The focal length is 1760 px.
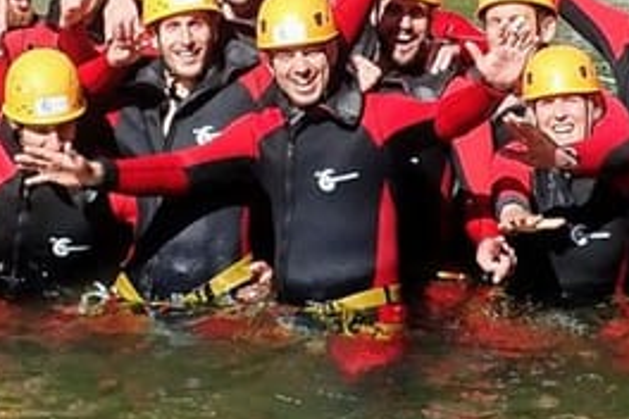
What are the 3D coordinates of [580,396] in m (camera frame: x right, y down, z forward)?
(1.13, 0.79, 7.61)

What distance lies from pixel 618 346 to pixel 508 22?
1.68m

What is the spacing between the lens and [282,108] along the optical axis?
805 cm

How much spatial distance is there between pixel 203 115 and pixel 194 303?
0.91 meters

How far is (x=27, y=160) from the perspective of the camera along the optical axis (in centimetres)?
747

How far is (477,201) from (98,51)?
207 cm

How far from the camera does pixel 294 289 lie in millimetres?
8227

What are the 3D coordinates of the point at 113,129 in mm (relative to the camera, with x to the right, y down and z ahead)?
(-999, -395, 8675)

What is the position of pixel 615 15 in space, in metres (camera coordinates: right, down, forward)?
(1.69, -1.09, 9.93)

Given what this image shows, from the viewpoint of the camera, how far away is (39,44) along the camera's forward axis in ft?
29.5

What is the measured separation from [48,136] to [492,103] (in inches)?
77.8

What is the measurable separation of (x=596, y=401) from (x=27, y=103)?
9.15 ft

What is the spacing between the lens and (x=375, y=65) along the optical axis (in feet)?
28.2

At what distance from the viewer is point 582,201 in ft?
28.2

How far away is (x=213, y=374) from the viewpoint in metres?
7.80

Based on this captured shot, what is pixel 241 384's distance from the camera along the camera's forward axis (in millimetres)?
7685

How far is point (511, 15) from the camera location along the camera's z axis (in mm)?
8732

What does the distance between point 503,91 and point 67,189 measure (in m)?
2.33
